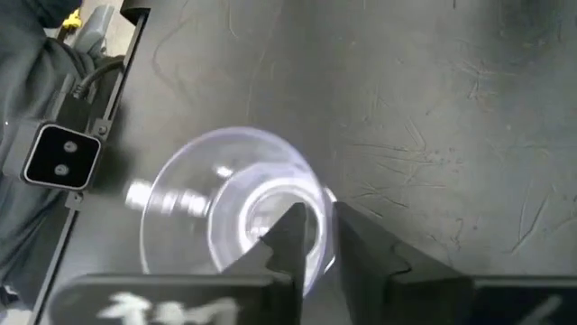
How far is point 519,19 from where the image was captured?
0.168 metres

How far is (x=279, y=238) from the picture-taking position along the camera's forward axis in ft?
0.245

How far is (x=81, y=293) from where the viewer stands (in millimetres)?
36

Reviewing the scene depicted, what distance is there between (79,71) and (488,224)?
2.366ft

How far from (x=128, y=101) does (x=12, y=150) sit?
0.083 metres

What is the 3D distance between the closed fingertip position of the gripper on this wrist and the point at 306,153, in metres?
0.083

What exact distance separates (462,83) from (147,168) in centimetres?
22.2

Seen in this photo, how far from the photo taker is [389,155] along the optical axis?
0.173 metres

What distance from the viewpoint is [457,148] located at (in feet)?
0.536

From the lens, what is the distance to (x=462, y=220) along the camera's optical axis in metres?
0.155

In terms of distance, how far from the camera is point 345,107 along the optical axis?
0.615ft

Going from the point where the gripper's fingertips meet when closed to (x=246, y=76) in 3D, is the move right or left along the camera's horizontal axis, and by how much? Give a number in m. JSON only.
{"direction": "left", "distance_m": 0.043}

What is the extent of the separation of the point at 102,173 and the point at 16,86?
38.4 centimetres

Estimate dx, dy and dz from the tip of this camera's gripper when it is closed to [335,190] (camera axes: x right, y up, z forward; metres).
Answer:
(0.016, 0.002, 0.069)

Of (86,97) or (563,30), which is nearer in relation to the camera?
(563,30)

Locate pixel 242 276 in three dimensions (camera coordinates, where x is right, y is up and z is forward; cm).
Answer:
(-0.6, -1.4, 3.6)

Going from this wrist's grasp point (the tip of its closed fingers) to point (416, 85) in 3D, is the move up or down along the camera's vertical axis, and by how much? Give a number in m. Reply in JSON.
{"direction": "up", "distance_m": 0.066}

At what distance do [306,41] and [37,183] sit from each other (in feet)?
0.695

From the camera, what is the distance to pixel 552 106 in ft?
0.506

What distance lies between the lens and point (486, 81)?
0.166 meters

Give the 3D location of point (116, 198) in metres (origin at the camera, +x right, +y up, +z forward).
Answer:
(-0.135, -0.027, 0.226)

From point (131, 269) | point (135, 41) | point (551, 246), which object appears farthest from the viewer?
point (135, 41)

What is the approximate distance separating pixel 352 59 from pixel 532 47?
0.100 meters

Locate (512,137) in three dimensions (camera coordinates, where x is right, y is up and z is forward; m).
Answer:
(0.119, 0.014, 0.157)

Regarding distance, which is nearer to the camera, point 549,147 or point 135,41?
point 549,147

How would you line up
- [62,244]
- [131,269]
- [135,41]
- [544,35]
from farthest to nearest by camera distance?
[135,41] → [62,244] → [131,269] → [544,35]

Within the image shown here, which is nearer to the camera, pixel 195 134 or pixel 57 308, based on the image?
pixel 57 308
